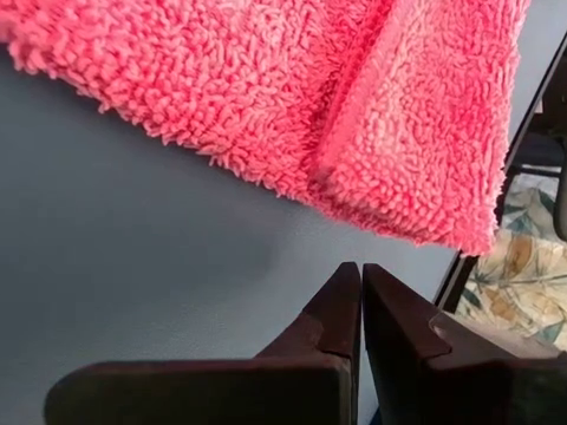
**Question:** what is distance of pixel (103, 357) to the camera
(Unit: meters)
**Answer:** 0.093 meters

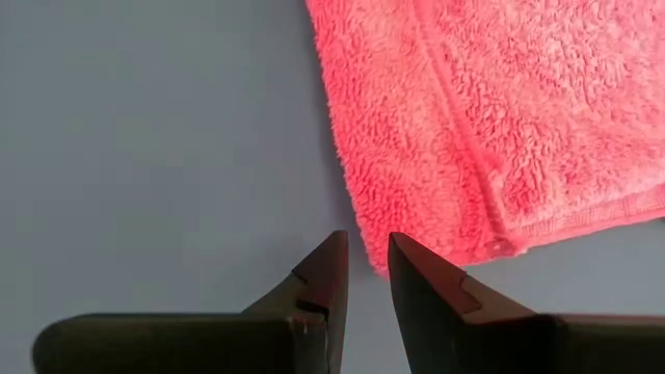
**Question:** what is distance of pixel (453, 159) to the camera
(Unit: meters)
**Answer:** 0.146 meters

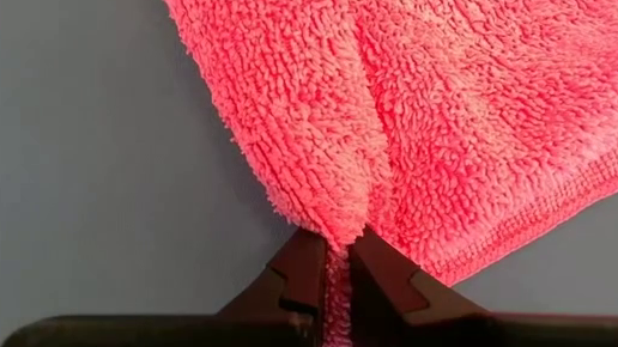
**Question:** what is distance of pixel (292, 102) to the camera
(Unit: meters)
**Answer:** 0.101 meters

